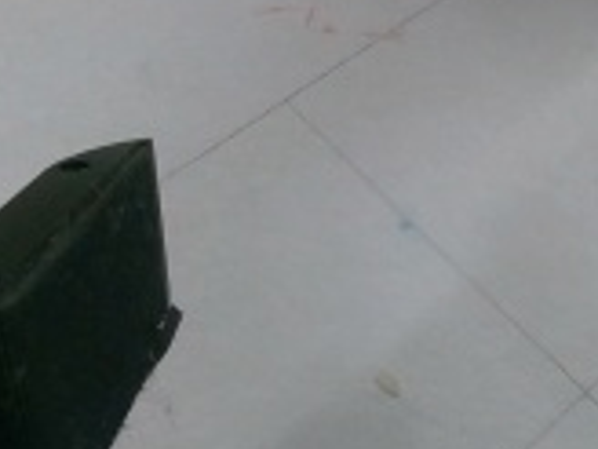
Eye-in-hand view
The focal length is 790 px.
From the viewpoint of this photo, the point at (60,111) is 18.6 cm away.
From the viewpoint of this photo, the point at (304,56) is 18.9 cm away.
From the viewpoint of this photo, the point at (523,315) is 15.1 cm away.
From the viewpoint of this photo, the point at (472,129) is 17.5 cm away.
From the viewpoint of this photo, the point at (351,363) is 14.9 cm away.
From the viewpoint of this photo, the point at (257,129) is 17.9 cm away.
